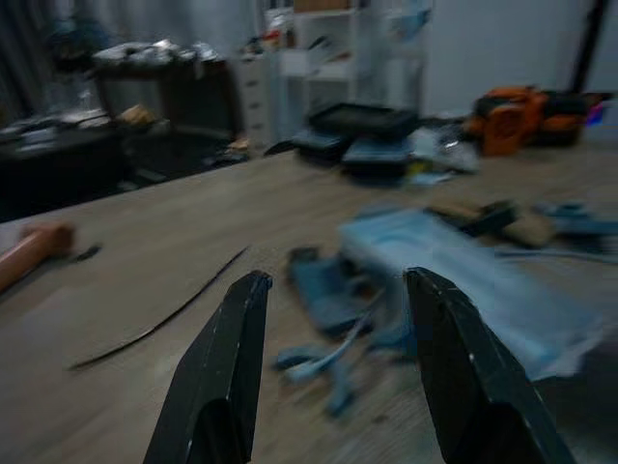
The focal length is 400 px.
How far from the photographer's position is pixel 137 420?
26.9 cm

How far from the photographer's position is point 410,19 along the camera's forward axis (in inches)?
25.97

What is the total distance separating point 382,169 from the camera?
573 mm

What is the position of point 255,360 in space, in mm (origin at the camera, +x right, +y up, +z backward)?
(-12, -28, -86)

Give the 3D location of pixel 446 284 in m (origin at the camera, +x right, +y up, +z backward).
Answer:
(0.032, -0.013, -0.093)

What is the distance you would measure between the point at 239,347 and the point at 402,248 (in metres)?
0.28

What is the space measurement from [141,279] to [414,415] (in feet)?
1.01

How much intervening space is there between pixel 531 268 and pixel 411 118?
314 millimetres

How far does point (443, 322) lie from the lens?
85 mm

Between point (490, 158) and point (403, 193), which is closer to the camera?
point (403, 193)

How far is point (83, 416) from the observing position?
27.6cm

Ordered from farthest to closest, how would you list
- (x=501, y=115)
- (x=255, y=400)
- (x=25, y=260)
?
(x=501, y=115), (x=25, y=260), (x=255, y=400)

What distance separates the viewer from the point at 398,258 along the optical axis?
1.063 ft

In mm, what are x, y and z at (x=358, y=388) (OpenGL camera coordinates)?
(33, -111, -278)

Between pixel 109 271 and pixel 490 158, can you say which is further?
pixel 490 158

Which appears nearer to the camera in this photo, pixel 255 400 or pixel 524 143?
pixel 255 400

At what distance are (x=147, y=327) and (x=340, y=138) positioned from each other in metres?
0.43

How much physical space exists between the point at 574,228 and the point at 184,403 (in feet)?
1.49

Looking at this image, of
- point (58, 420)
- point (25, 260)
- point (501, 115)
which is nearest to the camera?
point (58, 420)

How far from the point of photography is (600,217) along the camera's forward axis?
450 millimetres

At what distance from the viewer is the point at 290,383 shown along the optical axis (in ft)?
0.94

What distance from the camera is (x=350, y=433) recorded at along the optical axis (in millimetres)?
251

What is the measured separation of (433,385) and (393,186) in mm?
509
